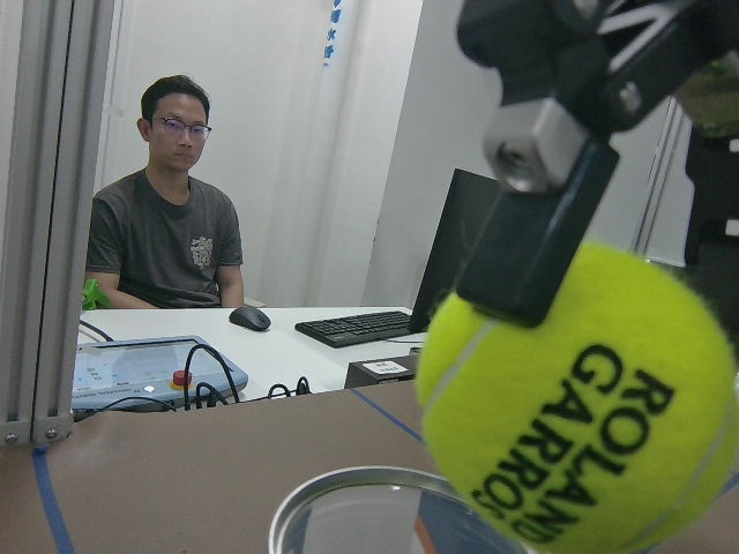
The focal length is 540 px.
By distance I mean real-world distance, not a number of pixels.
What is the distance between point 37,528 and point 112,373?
47.1 centimetres

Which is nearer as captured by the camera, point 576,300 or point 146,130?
point 576,300

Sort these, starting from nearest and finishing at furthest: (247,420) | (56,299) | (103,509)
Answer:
(103,509), (56,299), (247,420)

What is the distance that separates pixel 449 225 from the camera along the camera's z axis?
98.0cm

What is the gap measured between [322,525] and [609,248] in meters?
0.428

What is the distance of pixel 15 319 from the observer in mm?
469

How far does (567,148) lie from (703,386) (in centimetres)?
5.3

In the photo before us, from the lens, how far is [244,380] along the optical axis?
3.031ft

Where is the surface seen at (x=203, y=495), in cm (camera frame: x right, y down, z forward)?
(-14.8, 19.3, 47.8)

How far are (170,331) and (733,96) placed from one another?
114.5 centimetres

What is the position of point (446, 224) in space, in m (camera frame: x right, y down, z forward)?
(0.139, -0.099, 0.971)

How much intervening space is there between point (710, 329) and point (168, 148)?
1549 millimetres

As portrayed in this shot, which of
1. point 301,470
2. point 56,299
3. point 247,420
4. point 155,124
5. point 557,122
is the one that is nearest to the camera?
point 557,122

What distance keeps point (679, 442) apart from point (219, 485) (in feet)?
1.542

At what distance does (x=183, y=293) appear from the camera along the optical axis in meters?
1.610

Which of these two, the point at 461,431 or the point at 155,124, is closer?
the point at 461,431

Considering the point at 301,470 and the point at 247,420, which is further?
the point at 247,420

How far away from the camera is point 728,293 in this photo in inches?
6.39

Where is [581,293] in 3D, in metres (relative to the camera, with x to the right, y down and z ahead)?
(0.042, 0.003, 0.107)

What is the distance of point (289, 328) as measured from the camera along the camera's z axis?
1324mm

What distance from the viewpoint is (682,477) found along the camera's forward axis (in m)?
0.105

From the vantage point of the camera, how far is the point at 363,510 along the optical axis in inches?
19.72

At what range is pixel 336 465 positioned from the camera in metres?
0.570
